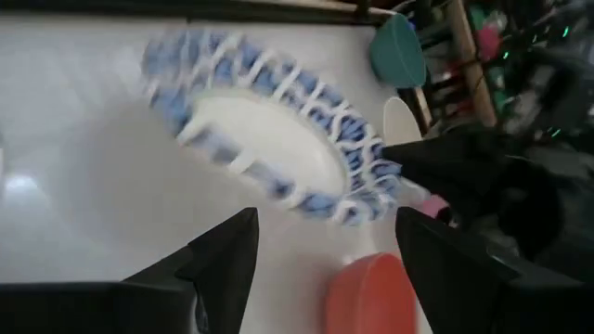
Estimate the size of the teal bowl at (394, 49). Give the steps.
True size ≈ 13.8 cm
Edges: (386, 22), (405, 87)
Size in the image = √((405 − 386)² + (87 − 22)²) = 68 px
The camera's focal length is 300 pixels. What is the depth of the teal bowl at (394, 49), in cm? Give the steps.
Depth = focal length × true size / size in the image = 300 × 13.8 / 68 = 60.9 cm
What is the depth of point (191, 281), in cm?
5.9
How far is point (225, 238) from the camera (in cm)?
7.9
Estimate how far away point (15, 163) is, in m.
0.19
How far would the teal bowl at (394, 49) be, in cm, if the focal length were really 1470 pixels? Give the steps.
Depth = focal length × true size / size in the image = 1470 × 13.8 / 68 = 298.3 cm
